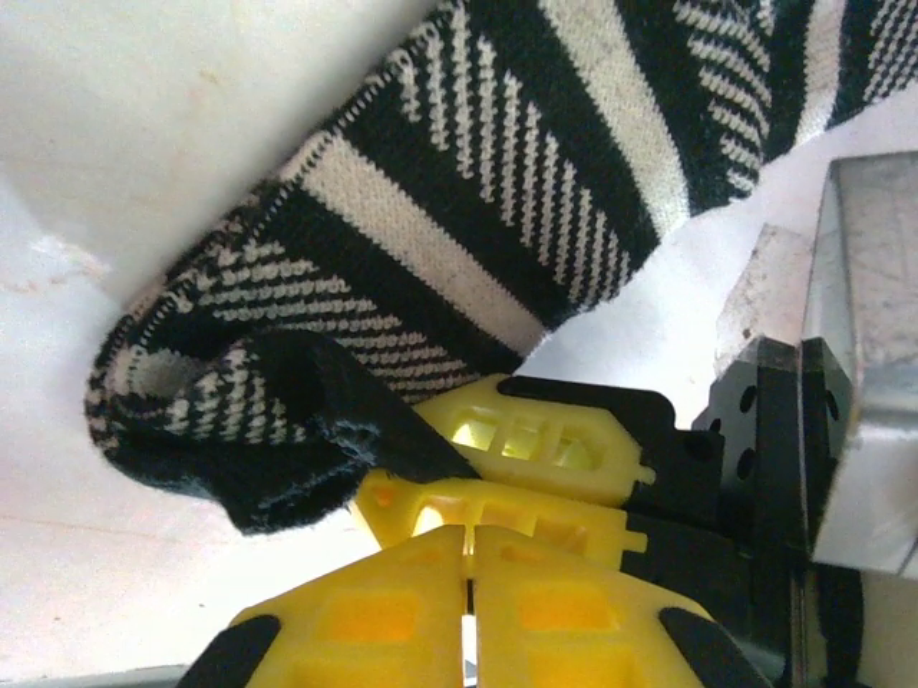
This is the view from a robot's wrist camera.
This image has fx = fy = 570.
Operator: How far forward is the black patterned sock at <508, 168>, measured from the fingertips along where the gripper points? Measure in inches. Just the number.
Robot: 1.4
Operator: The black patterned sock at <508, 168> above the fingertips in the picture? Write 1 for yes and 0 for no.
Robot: 1
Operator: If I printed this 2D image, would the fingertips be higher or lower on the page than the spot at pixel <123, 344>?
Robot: lower
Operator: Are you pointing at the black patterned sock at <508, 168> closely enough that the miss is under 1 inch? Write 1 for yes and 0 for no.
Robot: 0
